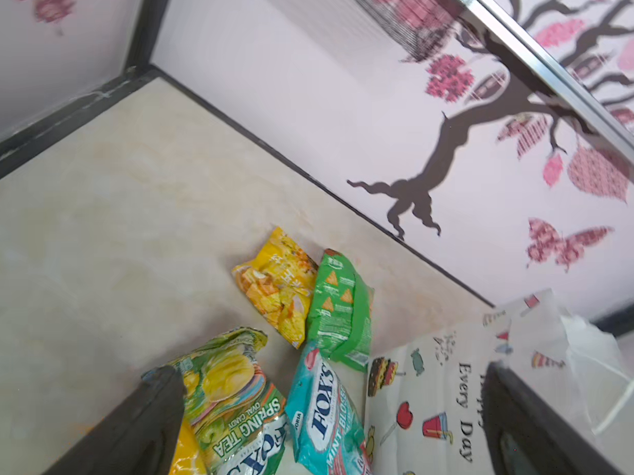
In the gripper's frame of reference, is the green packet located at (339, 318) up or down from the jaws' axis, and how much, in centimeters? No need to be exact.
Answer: down 27
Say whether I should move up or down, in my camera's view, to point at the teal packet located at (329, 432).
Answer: down
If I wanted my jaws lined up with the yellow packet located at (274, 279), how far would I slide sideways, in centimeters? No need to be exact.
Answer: left 7
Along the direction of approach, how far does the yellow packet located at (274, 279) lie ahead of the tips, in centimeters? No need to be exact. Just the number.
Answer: 32
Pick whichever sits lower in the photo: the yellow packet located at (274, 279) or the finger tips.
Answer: The finger tips
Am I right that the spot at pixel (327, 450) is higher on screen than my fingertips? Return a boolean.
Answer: False
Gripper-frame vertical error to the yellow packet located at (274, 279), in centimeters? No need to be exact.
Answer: down 23
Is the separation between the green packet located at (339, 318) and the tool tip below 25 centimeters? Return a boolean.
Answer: False
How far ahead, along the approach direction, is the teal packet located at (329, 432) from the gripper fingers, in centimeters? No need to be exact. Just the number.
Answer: 15
